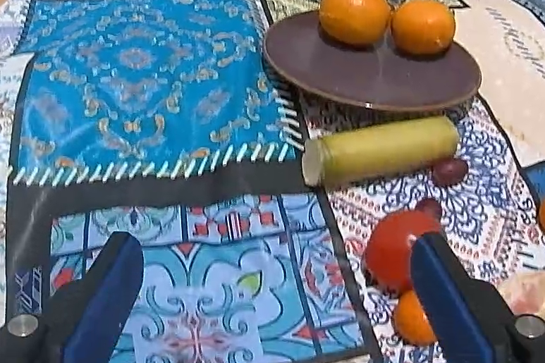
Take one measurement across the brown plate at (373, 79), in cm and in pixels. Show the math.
Real size ≈ 18.7 cm
Edge pixels: (264, 43), (478, 90)
Size in the image = √((478 − 264)² + (90 − 43)²) = 219 px
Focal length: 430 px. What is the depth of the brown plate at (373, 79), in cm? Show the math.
Depth = focal length × real size / size in the image = 430 × 18.7 / 219 = 36.7 cm
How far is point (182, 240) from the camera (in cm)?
26.0
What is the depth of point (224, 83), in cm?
35.0
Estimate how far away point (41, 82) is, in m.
0.312
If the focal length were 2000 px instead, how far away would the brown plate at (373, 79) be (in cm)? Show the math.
Depth = focal length × real size / size in the image = 2000 × 18.7 / 219 = 170.8 cm
